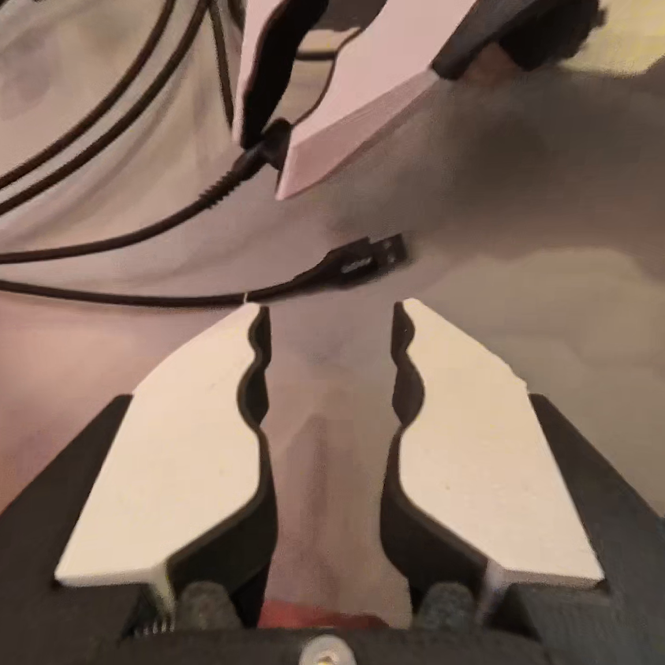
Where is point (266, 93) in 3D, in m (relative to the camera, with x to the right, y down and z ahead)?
(-0.021, -0.074, 0.146)

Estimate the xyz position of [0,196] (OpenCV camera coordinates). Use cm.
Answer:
(-13.7, -5.6, 19.3)

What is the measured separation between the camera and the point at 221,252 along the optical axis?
0.19m

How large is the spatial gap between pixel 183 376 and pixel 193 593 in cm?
4.8

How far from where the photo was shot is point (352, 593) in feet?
0.52

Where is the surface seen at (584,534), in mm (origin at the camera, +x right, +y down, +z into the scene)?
(36, 29, 66)

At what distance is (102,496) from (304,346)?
0.11 m

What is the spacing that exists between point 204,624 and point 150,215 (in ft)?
0.56

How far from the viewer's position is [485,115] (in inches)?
7.73

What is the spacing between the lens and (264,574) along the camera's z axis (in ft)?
0.52

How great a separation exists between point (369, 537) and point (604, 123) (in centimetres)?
18.9

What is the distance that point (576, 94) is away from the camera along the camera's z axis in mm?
197

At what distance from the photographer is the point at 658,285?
0.18m

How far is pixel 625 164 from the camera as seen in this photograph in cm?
19.0

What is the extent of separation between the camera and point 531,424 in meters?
0.08

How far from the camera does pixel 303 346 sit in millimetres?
178
